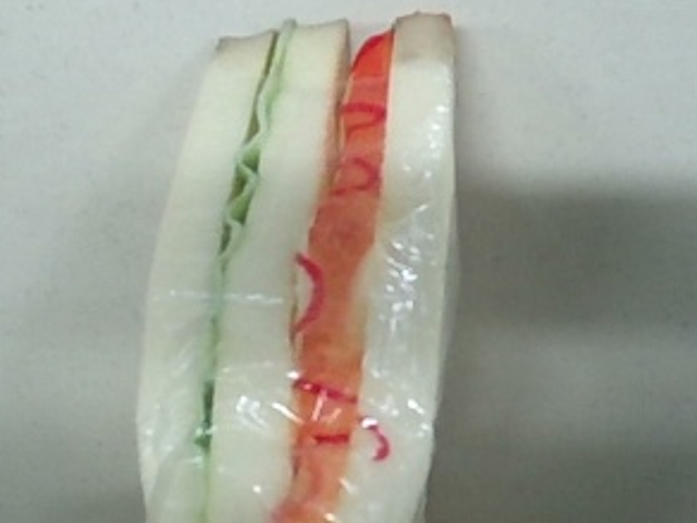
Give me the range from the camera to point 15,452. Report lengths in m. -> 0.216 metres
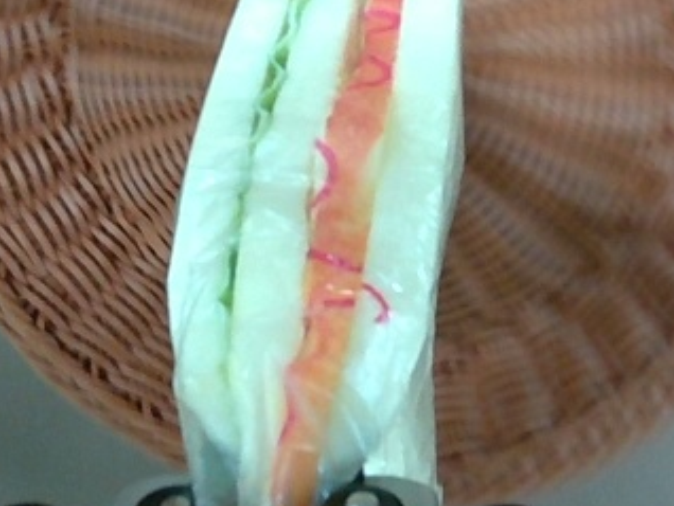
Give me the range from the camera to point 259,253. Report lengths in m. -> 0.145 metres
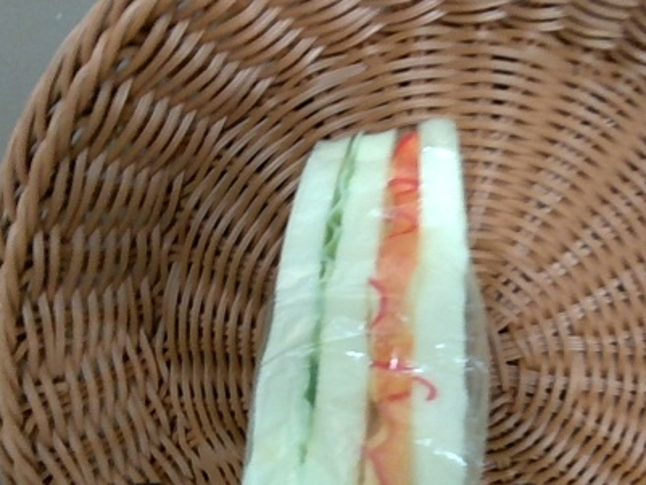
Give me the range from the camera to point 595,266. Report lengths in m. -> 0.199 metres
